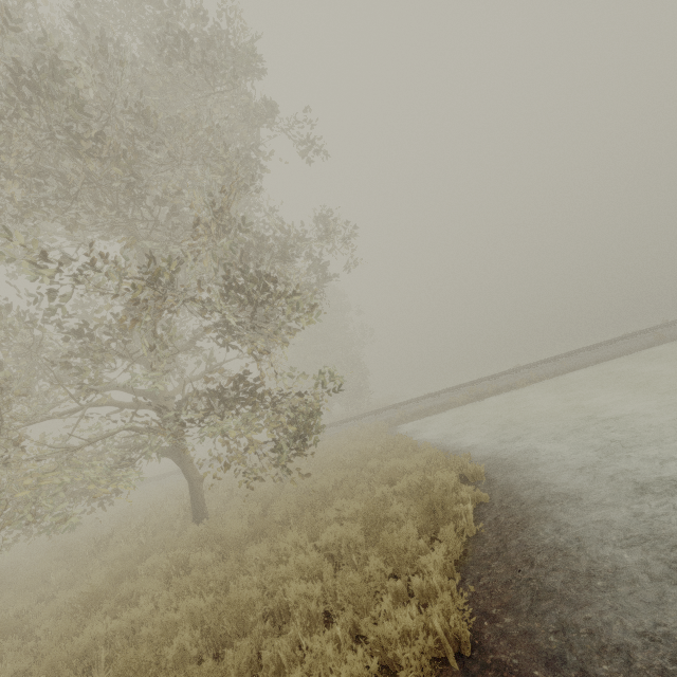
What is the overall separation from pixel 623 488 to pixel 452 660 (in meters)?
4.48

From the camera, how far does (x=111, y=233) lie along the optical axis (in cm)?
723

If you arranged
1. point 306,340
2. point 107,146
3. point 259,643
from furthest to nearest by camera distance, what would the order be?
point 306,340, point 107,146, point 259,643

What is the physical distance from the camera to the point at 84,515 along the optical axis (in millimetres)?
17250

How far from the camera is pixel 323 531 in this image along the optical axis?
6.48 m

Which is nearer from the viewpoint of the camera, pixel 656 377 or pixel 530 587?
pixel 530 587

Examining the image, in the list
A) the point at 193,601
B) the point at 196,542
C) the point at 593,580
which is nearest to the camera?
the point at 593,580

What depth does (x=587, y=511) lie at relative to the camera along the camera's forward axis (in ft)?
17.3

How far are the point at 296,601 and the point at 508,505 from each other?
408cm

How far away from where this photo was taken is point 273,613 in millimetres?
4676

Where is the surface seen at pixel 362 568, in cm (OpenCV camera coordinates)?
(37, 358, 527)

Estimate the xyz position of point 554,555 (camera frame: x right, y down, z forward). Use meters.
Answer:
(2.83, 2.85, 4.43)

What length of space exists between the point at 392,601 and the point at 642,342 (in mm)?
26267

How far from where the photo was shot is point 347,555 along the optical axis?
5.59 metres

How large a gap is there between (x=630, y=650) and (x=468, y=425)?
12.3 m

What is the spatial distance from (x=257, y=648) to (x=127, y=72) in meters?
8.62

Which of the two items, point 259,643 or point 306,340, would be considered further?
point 306,340

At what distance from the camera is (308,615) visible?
4250 millimetres

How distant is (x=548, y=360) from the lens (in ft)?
77.4

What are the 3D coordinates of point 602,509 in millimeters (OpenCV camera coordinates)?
(4078, 2640, 5230)

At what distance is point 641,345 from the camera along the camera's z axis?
2180 centimetres

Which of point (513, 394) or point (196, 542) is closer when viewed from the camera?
point (196, 542)
